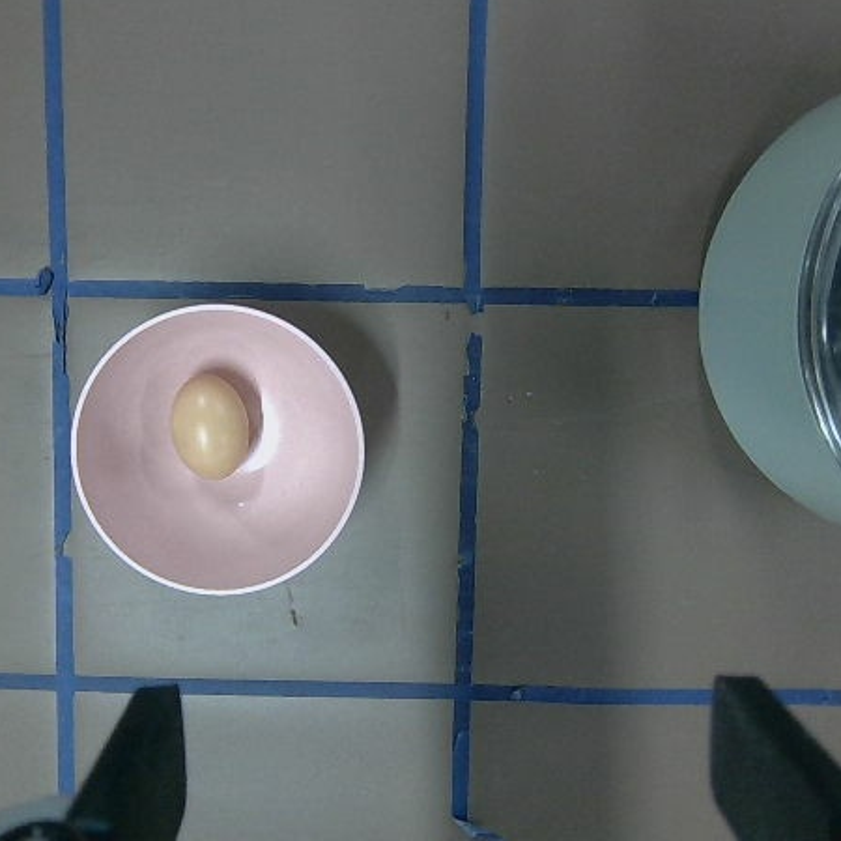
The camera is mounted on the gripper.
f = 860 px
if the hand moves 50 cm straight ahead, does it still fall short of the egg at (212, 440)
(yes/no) No.
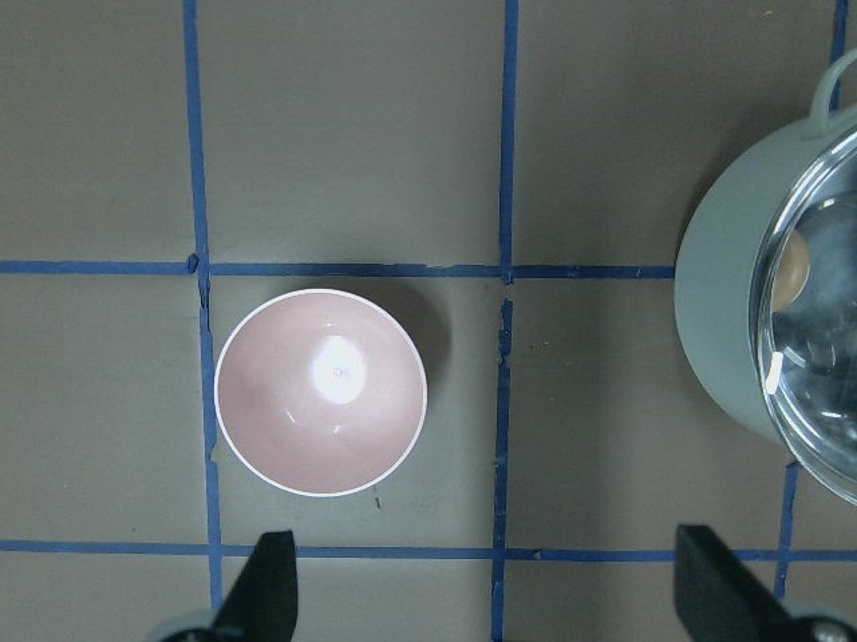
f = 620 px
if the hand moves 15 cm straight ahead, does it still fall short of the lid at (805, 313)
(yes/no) Yes.
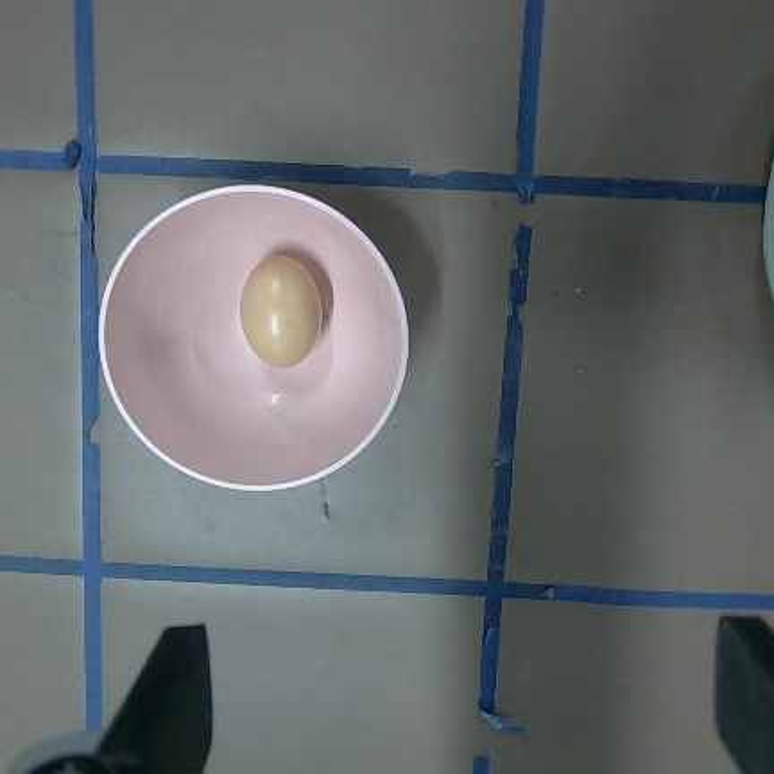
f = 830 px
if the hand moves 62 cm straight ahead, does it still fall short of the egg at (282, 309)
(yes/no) No.
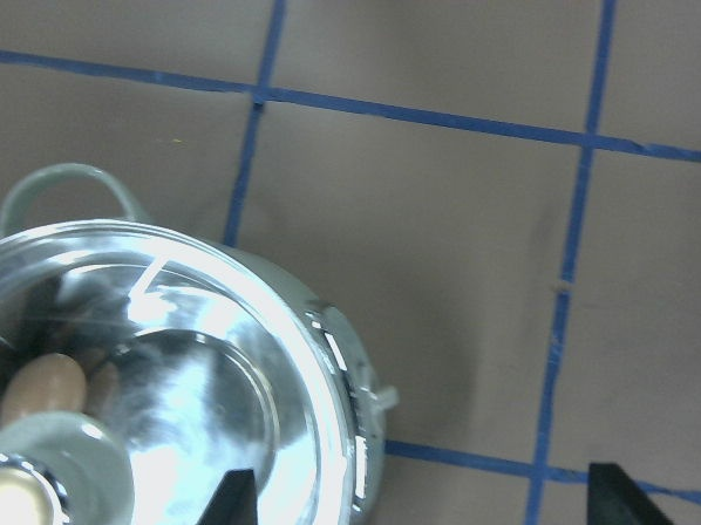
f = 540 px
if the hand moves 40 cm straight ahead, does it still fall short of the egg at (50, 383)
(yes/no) No.
